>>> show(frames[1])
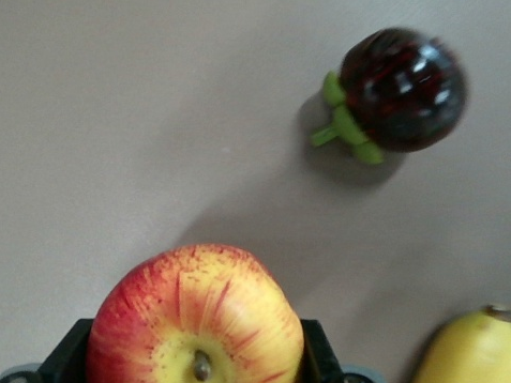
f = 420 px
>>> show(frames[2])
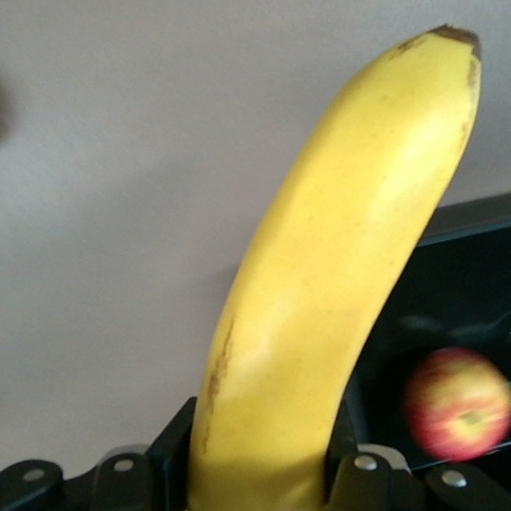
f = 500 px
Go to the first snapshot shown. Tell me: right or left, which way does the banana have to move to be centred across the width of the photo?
Left
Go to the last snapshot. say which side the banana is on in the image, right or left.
Right
